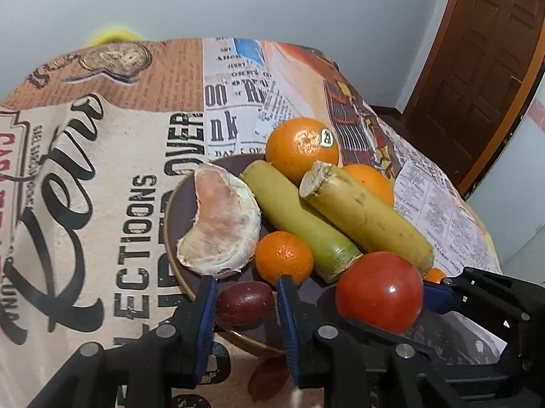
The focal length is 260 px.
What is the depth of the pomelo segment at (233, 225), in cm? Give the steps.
True span ≈ 4.5 cm
Edge pixels: (194, 216), (259, 231)
Span in pixels = √((259 - 194)² + (231 - 216)²) = 67 px
Distance = focal length · true span / span in pixels = 260 · 4.5 / 67 = 17.5 cm
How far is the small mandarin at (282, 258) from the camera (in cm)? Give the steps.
True span ≈ 3.7 cm
Edge pixels: (254, 258), (314, 258)
Span in pixels = 314 - 254 = 60 px
Distance = focal length · true span / span in pixels = 260 · 3.7 / 60 = 16.0 cm
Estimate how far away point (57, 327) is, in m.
0.123
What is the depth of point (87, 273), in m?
0.152
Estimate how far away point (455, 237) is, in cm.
24.4
